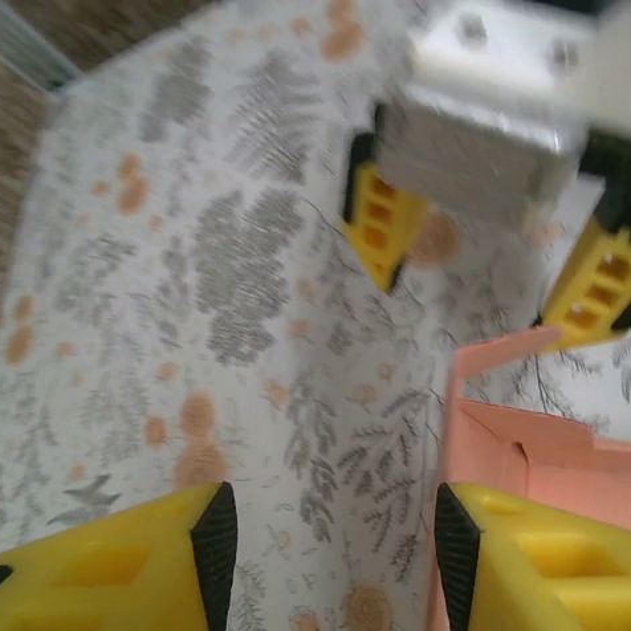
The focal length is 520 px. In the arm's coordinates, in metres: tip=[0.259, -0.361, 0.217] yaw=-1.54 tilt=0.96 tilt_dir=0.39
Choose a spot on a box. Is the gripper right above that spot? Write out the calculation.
Box: pixel (586, 464)
Spot straight below the gripper: (520, 530)
Gap right in the picture ≈ 0.037 m
Gap up in the picture ≈ 0.026 m
Picture right, in the arm's axes = (cos(yaw), sin(yaw)) = (cos(-1.54), sin(-1.54)) = (0.031, -1.000)
Picture up, in the arm's axes = (-sin(yaw), cos(yaw)) = (1.000, 0.031)
Move = gap right · picture right + gap up · picture up = 0.037 · (0.031, -1.000) + 0.026 · (1.000, 0.031) = (0.027, -0.036) m
Target = tip + move = (0.259, -0.361) + (0.027, -0.036) = (0.286, -0.397) m
Length of the move = √(0.027² + (-0.036)²) = 0.045 m
Lined up (within 0.02 m)? 0.045 ≥ 0.02, so no
